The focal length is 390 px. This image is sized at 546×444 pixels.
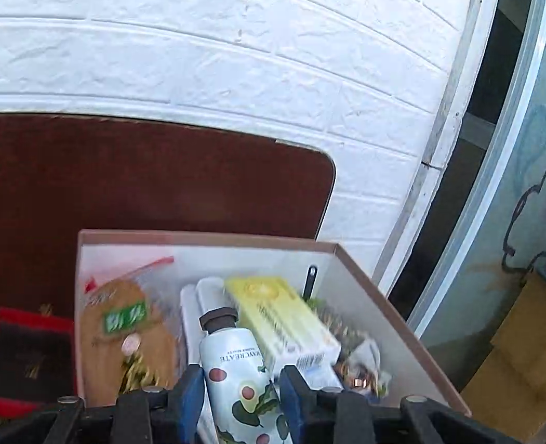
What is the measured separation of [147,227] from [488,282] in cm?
85.5

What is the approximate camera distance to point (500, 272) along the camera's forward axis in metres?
0.88

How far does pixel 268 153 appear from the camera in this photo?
1.285 ft

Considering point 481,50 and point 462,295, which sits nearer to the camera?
point 481,50

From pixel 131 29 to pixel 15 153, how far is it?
0.15 metres

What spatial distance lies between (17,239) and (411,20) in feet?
1.75

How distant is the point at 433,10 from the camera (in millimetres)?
455

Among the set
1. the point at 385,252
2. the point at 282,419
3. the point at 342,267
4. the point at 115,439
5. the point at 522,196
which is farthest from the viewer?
the point at 522,196

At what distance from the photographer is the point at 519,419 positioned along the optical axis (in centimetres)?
91.2

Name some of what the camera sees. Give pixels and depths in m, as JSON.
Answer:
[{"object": "yellow carton", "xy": [280, 324], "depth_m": 0.324}, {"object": "red case", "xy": [25, 360], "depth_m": 0.295}, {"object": "white hand cream tube", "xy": [243, 386], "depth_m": 0.136}, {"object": "open brown box", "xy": [374, 296], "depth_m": 0.398}, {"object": "brown board", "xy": [93, 199], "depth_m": 0.331}, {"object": "snack bag", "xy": [124, 329], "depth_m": 0.280}]

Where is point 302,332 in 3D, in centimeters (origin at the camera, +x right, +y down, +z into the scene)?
(2.6, 9.4, 32.0)

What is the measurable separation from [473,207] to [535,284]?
1.575 feet

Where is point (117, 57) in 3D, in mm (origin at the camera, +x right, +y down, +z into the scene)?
(-140, -159, 319)

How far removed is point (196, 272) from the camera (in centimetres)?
39.1

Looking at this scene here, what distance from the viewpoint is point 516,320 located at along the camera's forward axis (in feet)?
3.11

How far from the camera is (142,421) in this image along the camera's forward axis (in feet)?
0.25

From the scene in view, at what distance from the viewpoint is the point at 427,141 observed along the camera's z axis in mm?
561

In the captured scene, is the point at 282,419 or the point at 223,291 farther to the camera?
the point at 223,291
